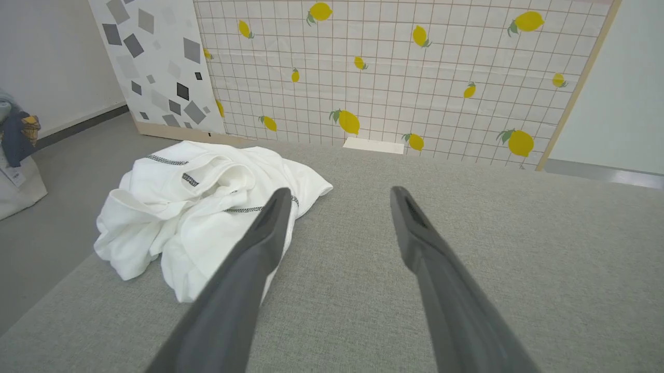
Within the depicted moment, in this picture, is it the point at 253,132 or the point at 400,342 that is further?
the point at 253,132

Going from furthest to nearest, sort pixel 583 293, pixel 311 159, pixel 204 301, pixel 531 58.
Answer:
1. pixel 531 58
2. pixel 311 159
3. pixel 583 293
4. pixel 204 301

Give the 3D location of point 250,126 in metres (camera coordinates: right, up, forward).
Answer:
(-0.350, 0.223, 1.115)

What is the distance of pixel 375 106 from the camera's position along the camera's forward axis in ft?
2.994

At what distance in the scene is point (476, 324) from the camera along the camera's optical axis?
6.4 centimetres

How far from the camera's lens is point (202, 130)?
120.1cm

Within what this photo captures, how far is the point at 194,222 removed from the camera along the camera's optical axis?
0.230m

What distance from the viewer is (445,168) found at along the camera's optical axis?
404 millimetres

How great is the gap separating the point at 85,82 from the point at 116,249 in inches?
68.65

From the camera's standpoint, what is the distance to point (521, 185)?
36.2 cm

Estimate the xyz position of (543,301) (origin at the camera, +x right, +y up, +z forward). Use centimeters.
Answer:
(18.6, -10.9, 21.4)

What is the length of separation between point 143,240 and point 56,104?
1.697 m

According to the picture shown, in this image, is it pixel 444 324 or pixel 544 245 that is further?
pixel 544 245

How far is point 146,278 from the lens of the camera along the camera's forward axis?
10.05 inches

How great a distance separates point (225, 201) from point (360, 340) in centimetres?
17.6

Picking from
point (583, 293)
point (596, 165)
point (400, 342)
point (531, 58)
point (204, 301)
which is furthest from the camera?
point (596, 165)

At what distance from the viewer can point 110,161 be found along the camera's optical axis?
1.156 meters

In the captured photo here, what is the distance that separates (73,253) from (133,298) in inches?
30.49

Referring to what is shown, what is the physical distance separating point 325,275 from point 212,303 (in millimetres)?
191

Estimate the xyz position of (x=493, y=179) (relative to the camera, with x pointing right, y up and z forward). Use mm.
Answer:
(242, -3, 376)

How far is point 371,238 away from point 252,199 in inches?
5.32

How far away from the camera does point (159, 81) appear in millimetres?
1107

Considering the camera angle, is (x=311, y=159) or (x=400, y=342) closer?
(x=400, y=342)
